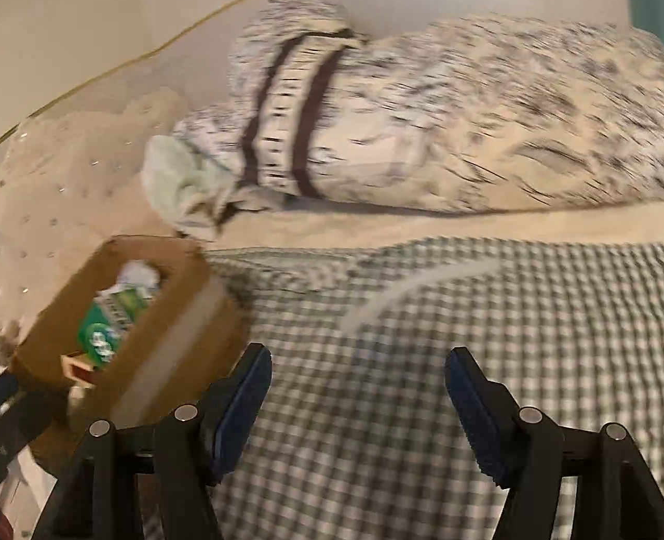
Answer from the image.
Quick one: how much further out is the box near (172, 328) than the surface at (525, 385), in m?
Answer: 0.039
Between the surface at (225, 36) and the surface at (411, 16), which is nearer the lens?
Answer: surface at (411, 16)
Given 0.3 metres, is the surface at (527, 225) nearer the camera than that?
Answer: No.
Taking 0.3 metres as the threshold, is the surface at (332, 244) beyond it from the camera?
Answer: Yes.
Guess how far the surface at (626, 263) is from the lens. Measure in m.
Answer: 0.264
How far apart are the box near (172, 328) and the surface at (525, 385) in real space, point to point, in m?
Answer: 0.325
